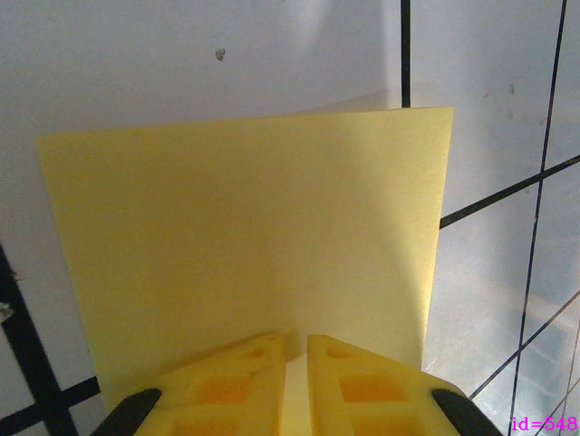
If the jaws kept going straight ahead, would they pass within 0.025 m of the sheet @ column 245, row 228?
No

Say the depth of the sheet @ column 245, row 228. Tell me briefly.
I'd say 0.079 m.

